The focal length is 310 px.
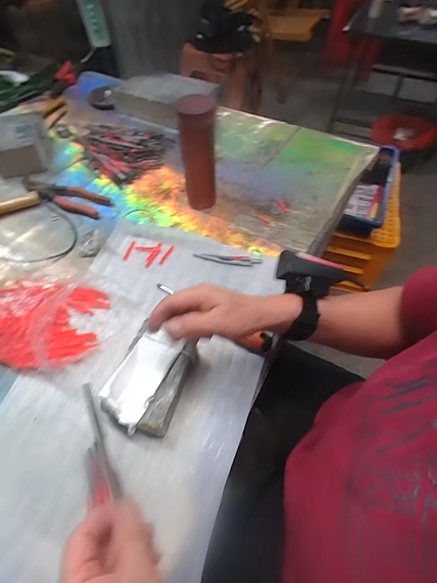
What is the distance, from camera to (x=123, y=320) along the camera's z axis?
0.468 metres

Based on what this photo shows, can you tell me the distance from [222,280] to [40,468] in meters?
0.340

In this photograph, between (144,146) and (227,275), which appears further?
(144,146)

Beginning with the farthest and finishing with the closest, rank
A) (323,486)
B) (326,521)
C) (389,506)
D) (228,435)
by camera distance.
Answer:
(228,435) → (323,486) → (326,521) → (389,506)

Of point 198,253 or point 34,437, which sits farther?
point 198,253

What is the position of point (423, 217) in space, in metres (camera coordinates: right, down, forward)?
(0.926, -0.334, 1.406)

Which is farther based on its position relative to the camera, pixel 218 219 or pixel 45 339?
pixel 218 219

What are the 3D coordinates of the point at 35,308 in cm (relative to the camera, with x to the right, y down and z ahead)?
(-24.8, 2.3, 42.3)

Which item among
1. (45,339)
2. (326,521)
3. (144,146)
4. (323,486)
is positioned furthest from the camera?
(144,146)

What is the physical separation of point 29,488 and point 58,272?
323mm

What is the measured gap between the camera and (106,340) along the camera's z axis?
452 millimetres

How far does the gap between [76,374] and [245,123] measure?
70.2 cm

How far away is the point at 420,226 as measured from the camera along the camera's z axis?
4.608 ft

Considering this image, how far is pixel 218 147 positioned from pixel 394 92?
1959mm

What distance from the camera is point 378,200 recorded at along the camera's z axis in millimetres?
1040

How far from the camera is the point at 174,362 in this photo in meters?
0.384

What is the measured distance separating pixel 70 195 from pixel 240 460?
0.576 meters

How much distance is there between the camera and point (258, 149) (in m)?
0.725

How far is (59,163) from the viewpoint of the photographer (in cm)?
70.1

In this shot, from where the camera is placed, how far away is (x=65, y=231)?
1.916ft

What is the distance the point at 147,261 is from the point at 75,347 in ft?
0.592

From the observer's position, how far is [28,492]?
1.154ft

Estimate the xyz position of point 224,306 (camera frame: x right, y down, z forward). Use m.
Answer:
(0.005, 0.015, 0.302)
